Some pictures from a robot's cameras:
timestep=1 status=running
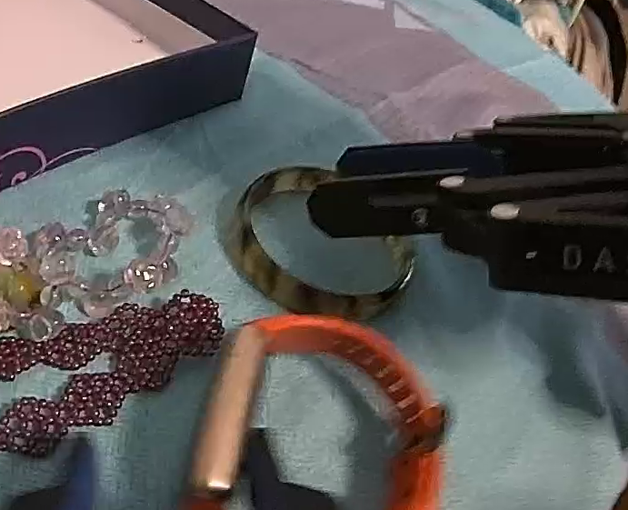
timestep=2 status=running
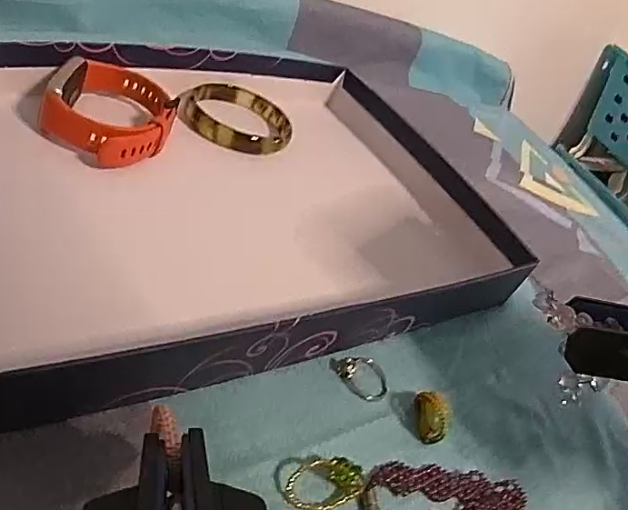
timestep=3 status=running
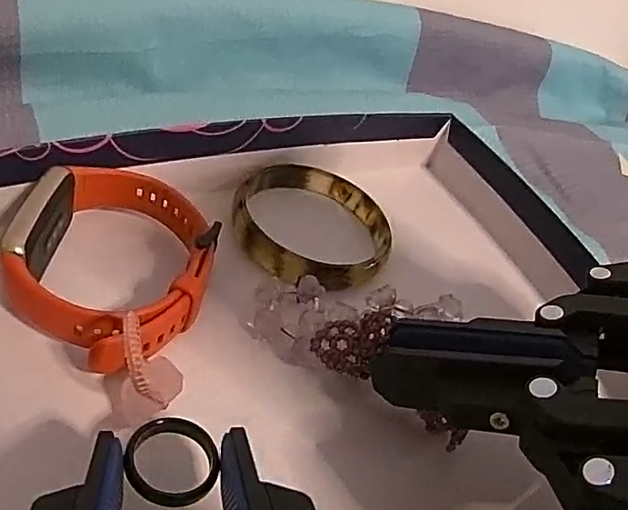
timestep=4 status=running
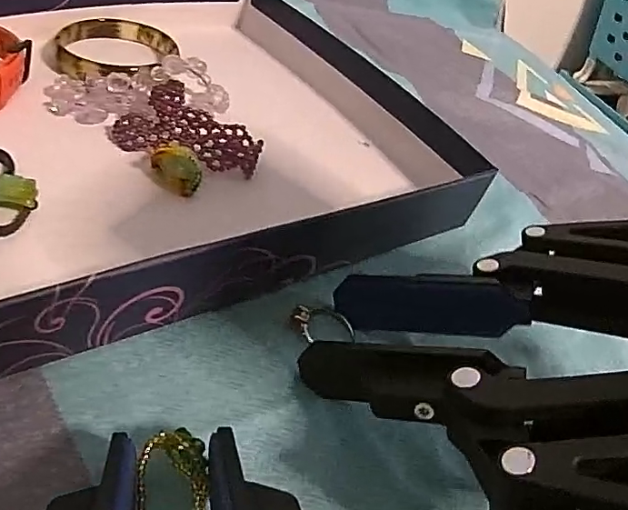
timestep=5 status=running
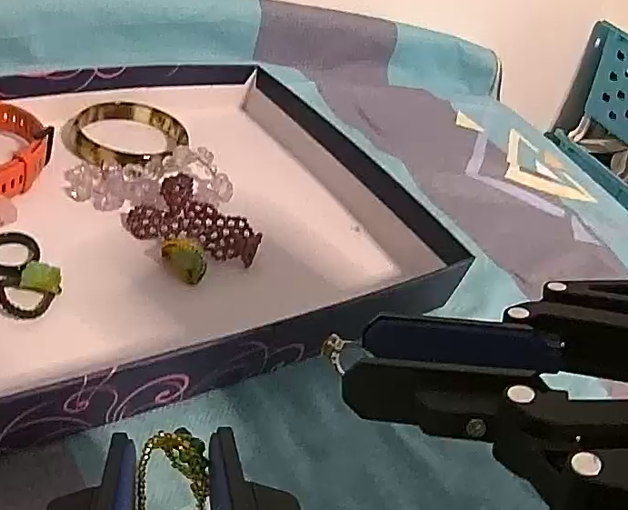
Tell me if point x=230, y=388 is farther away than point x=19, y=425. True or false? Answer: True
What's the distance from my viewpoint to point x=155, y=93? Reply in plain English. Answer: It's roughly 30.1 centimeters from the lens.
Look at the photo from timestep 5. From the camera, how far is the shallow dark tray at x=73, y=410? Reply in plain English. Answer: Estimated at 13.9 centimeters.
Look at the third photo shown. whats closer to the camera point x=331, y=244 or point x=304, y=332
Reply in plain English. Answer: point x=304, y=332
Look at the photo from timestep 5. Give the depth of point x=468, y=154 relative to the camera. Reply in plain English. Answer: Close to 43.0 centimeters.
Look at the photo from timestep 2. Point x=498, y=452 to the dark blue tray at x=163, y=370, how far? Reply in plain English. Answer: My estimate is 14.6 centimeters.
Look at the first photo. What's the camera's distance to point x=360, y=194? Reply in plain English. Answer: 16.9 centimeters or so.
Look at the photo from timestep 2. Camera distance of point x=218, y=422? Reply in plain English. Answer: 16.8 centimeters or so.
